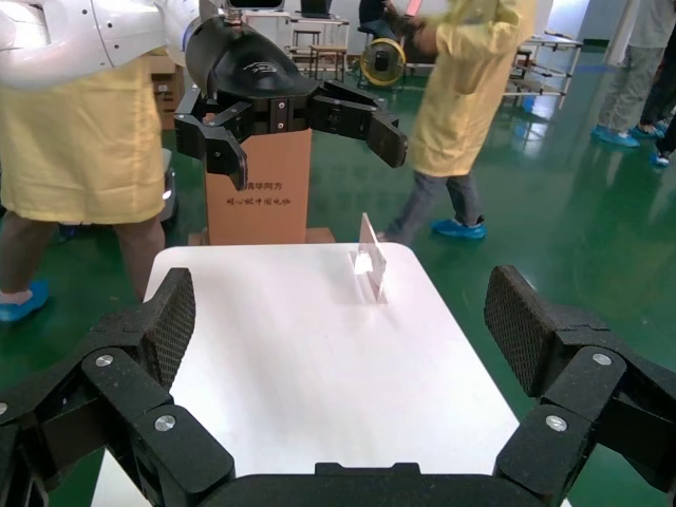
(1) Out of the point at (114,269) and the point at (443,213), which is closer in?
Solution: The point at (114,269)
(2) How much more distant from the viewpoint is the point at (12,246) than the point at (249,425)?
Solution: Around 75.8cm
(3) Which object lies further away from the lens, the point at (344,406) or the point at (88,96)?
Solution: The point at (88,96)
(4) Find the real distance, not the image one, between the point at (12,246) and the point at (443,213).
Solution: Around 207.1cm
